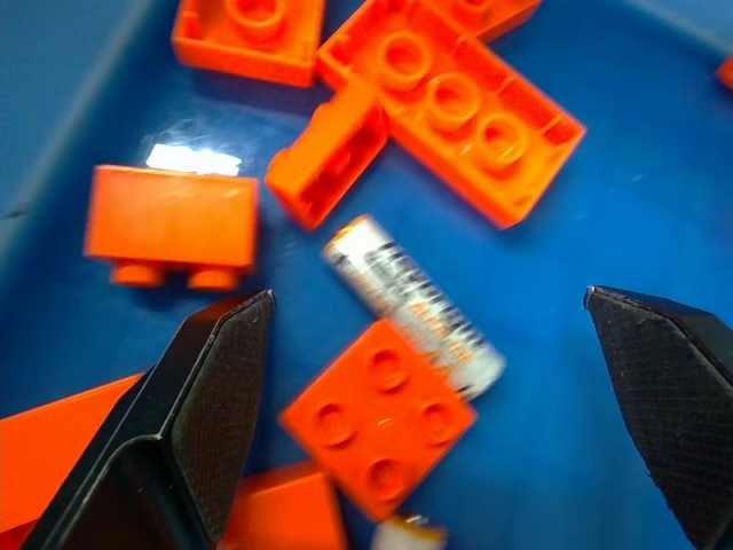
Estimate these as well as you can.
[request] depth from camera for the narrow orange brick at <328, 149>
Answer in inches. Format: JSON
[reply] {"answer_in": 3.9}
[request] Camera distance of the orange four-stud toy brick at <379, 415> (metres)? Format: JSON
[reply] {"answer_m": 0.093}
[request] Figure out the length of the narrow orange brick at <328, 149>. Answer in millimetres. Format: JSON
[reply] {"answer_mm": 32}
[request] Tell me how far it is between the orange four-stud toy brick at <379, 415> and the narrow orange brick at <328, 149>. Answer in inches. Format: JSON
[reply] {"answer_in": 2.3}
